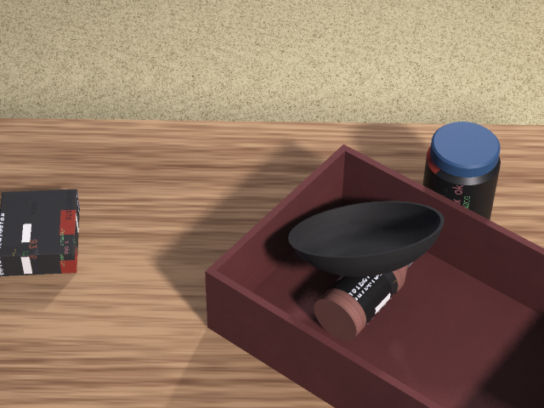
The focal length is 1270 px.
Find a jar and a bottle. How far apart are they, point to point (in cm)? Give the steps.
Jar: at (464, 166), depth ≈ 112.0 cm
Bottle: at (356, 302), depth ≈ 108.7 cm
Offset in the image plane ≈ 15.2 cm
Depth offset = 112.0 - 108.7 = 3.3 cm
Total distance = √(offset in the image plane² + depth offset²) = √(15.2² + 3.3²) = 15.6 cm
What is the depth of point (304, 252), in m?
1.056
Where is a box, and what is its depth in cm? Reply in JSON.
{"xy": [39, 232], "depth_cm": 116.4}
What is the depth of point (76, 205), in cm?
118.9
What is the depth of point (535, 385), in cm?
107.9
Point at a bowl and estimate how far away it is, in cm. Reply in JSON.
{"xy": [367, 237], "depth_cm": 113.8}
